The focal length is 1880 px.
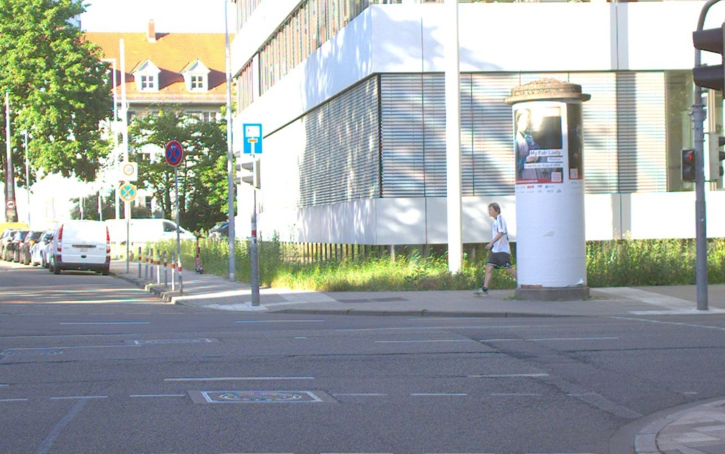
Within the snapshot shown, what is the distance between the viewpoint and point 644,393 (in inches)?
678

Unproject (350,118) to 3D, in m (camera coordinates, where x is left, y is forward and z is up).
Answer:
(0.34, 55.47, 3.17)

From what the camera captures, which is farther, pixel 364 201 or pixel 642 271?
pixel 364 201

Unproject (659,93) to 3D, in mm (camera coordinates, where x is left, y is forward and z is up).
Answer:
(-7533, 47959, 3368)

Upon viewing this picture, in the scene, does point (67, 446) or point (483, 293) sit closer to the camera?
point (67, 446)

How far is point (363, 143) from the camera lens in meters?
53.4

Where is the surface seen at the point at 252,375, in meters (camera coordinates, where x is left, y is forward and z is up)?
(1.11, 18.88, -1.49)

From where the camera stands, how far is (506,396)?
1691cm

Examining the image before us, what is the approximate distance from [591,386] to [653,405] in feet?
5.63

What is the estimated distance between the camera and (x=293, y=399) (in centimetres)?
1662

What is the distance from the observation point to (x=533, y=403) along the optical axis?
1635 cm

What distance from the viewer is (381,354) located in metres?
22.0

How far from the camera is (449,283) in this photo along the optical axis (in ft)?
133

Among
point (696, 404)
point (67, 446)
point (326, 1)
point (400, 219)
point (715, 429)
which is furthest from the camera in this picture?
point (326, 1)

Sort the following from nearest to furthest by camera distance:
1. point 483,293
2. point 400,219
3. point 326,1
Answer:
point 483,293 → point 400,219 → point 326,1

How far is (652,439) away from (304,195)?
55.2 m

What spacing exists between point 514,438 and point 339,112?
45.0 metres

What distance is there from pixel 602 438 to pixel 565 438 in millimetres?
277

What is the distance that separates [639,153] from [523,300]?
1296 cm

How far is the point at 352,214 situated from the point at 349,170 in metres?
1.60

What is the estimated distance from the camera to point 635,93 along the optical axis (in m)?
47.9

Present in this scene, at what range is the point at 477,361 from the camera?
20.5m

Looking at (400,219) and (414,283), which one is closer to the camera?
(414,283)
